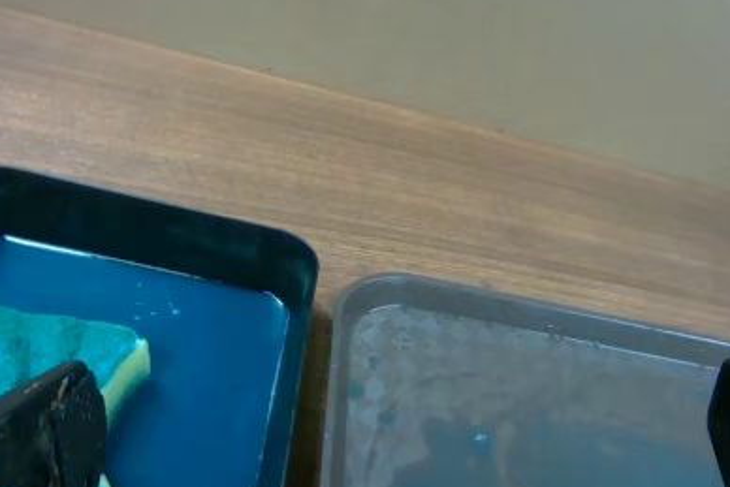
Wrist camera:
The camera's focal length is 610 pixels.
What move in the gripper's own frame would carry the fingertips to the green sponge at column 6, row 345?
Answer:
Left 15.4 cm; down 8.8 cm; forward 10.9 cm.
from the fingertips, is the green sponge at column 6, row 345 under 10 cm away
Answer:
No.
